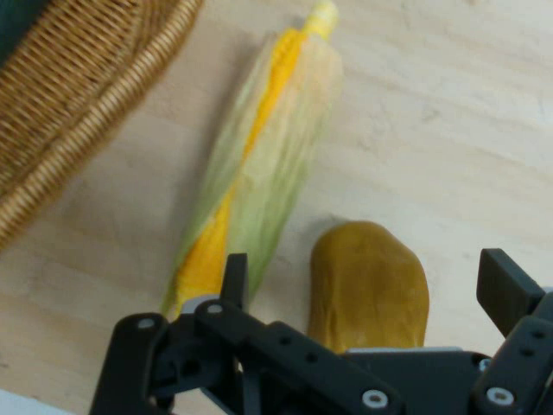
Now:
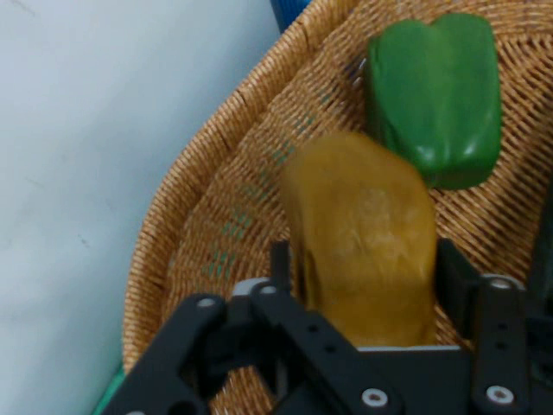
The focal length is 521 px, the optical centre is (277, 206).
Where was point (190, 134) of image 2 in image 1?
out of view
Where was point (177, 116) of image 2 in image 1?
out of view
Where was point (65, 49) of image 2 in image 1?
out of view
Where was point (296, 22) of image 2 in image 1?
out of view
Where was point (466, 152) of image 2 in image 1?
out of view
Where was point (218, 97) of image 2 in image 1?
out of view
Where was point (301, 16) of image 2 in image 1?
out of view
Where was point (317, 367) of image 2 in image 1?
on the gripper
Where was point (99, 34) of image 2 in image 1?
out of view
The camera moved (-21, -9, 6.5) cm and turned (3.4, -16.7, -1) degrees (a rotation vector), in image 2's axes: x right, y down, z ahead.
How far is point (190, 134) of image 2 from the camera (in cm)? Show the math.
Same point in image 1: out of view, so can't triangulate
Estimated depth ≈ 47.3 cm
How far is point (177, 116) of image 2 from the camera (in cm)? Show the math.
Same point in image 1: out of view, so can't triangulate
Estimated depth ≈ 45.0 cm
